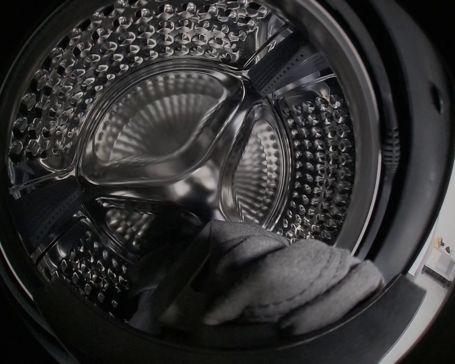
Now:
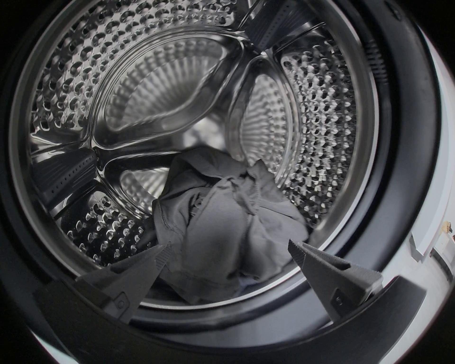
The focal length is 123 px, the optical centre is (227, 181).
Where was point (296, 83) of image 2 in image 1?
[294, 134]
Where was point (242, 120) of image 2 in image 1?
[236, 168]
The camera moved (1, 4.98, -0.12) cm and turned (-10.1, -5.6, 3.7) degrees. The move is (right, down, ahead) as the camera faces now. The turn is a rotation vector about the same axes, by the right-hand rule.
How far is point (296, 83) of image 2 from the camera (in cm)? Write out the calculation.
In image 1: (294, 134)
Lens distortion: too large to triangulate
Depth ≈ 18.3 cm
